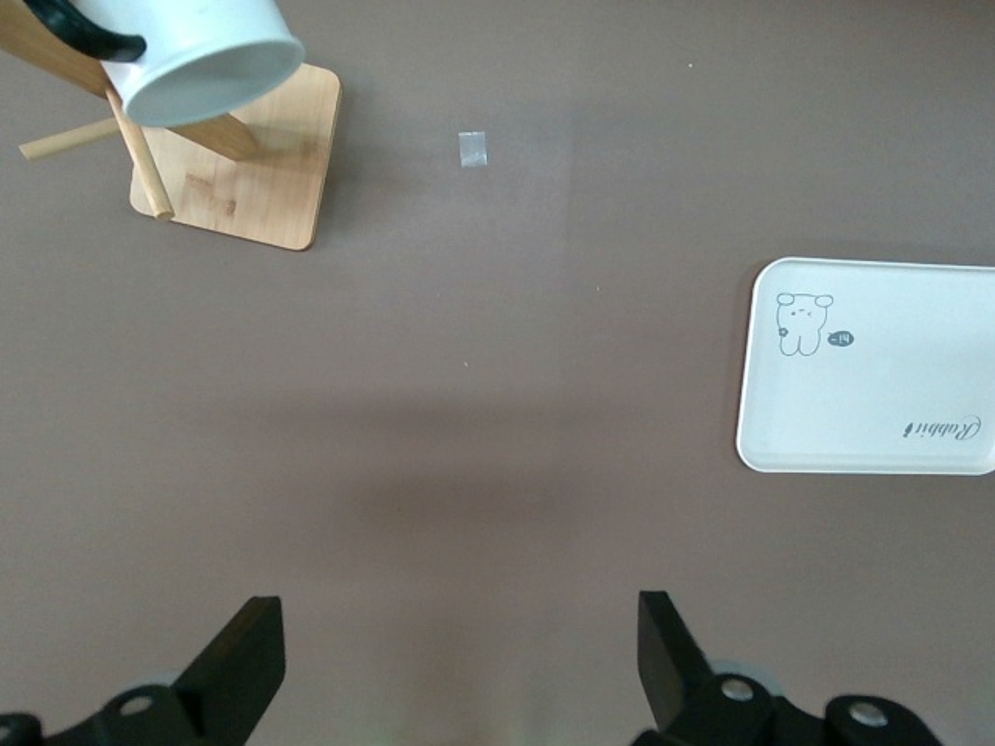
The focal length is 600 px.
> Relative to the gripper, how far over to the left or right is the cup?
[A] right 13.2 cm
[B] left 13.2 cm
B
